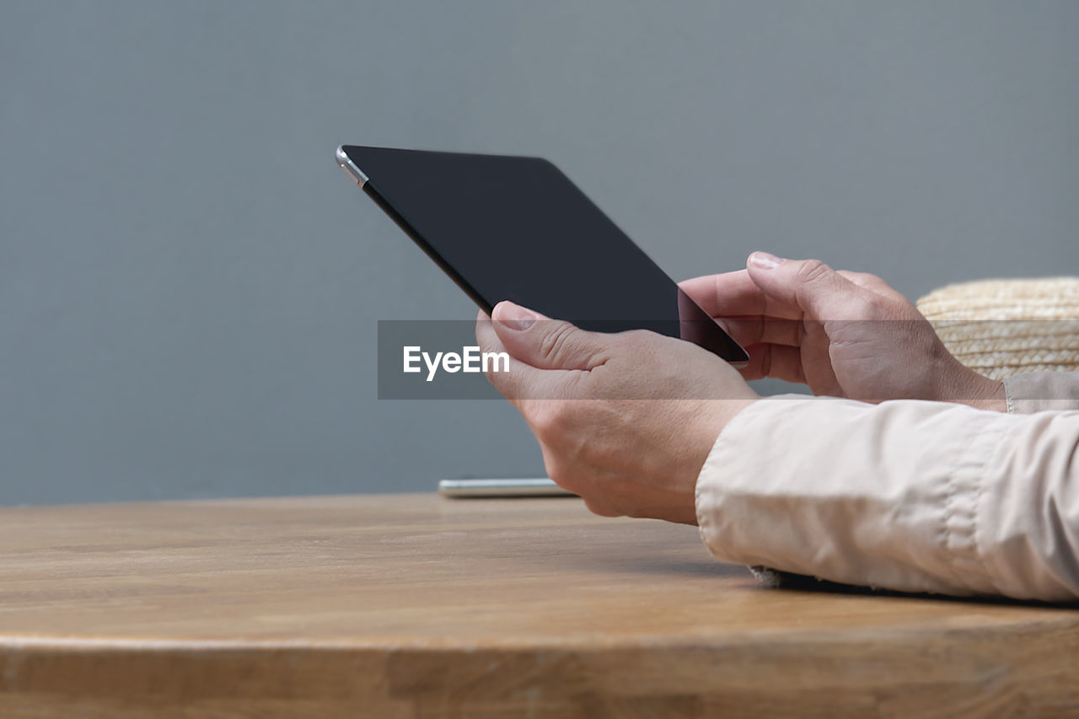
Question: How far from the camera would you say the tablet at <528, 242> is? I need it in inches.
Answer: 29.2in

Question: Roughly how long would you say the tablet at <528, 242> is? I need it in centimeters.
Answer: 22.0cm

